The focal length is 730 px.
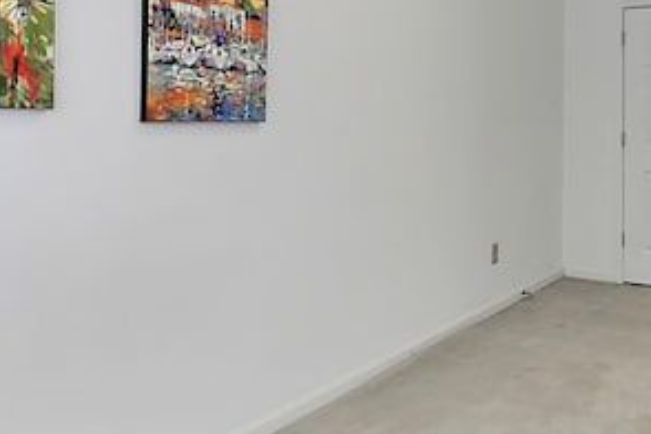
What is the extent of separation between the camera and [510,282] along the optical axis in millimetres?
4580

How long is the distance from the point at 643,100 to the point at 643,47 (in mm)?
374

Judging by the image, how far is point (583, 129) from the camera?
16.5ft

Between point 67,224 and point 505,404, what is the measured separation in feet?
6.02

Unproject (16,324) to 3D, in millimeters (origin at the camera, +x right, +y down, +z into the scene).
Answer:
(-785, 270, 2152)

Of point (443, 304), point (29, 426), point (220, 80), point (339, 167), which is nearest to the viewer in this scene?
point (29, 426)

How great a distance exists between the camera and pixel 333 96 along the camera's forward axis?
312cm

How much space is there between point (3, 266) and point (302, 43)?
1376mm

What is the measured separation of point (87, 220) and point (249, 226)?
0.65 meters

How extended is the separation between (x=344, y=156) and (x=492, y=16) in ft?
5.33

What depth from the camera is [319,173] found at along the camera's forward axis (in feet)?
10.1

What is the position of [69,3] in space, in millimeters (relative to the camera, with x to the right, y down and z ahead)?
(-702, -609, 2185)

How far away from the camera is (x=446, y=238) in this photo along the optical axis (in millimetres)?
3920

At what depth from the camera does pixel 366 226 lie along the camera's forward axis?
3.35 metres

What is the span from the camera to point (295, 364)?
305 centimetres

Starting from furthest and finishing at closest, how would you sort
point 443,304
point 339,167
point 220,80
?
point 443,304 > point 339,167 > point 220,80

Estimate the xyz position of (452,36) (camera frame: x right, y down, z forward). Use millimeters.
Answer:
(689, -981, 3835)

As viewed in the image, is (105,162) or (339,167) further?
(339,167)

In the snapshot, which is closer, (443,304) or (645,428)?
(645,428)

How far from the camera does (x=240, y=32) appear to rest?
2660 mm

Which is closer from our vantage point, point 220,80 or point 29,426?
point 29,426

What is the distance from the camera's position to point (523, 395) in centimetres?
311

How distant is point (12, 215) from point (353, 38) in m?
1.61
